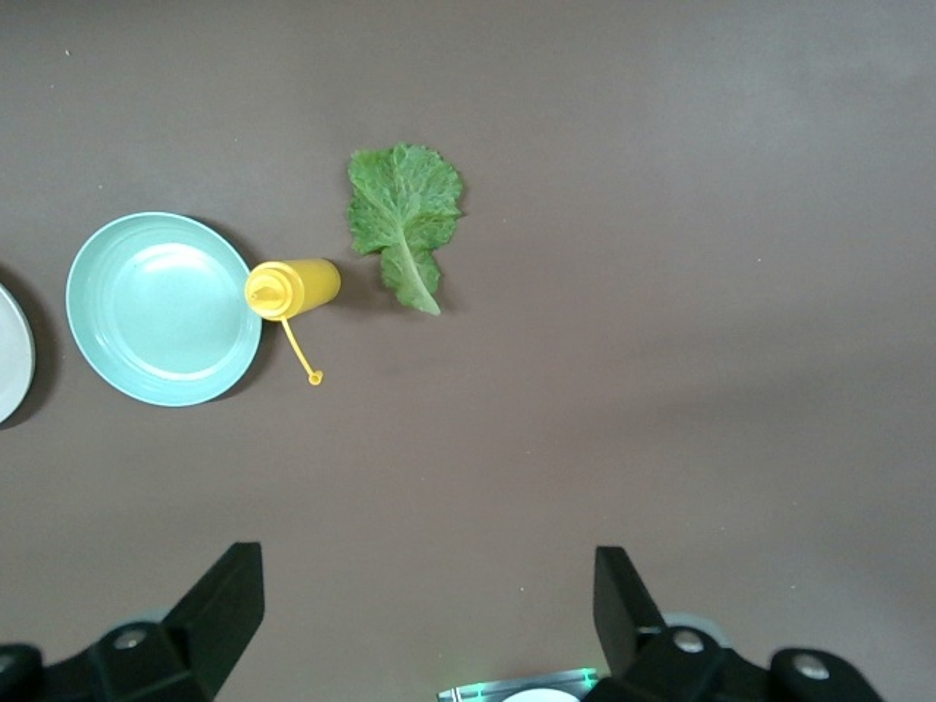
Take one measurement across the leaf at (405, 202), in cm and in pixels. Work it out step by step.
True size ≈ 15.7 cm
Edges: (405, 144), (405, 304)
Apparent size = 304 − 144 = 160 px
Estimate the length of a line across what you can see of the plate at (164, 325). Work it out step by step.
True size ≈ 19.8 cm
Edges: (138, 213), (185, 405)
Apparent size = √((185 − 138)² + (405 − 213)²) = 198 px
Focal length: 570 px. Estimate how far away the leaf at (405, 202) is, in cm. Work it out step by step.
Distance = focal length × true size / apparent size = 570 × 15.7 / 160 = 55.9 cm
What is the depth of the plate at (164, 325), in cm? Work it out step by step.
Distance = focal length × true size / apparent size = 570 × 19.8 / 198 = 57.0 cm
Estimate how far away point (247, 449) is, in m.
0.625
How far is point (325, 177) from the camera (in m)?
0.567
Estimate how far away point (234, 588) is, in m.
0.132
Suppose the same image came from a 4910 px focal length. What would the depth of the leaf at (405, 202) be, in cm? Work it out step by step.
Distance = focal length × true size / apparent size = 4910 × 15.7 / 160 = 481.8 cm
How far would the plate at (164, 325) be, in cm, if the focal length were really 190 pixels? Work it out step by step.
Distance = focal length × true size / apparent size = 190 × 19.8 / 198 = 19.0 cm
